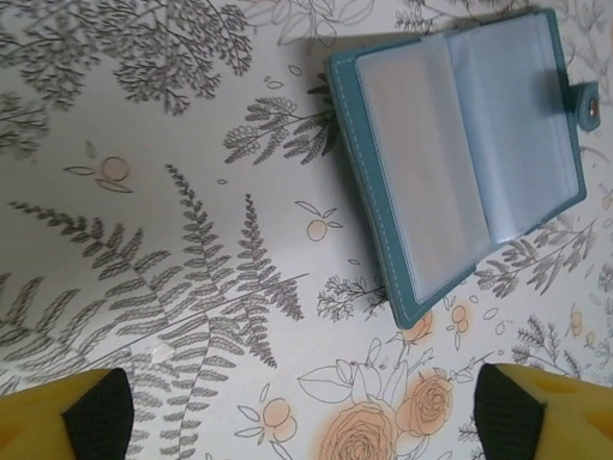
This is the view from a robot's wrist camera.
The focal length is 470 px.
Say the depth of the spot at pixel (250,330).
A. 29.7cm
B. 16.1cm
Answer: B.
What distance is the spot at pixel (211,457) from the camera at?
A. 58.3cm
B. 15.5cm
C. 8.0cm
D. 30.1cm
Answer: B.
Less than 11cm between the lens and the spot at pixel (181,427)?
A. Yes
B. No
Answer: B.
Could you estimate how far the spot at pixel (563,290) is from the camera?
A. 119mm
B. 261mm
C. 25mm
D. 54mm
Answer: B.
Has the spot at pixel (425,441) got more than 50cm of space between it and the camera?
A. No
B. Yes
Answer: A.
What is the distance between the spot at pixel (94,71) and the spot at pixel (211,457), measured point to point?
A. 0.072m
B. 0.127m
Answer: B.
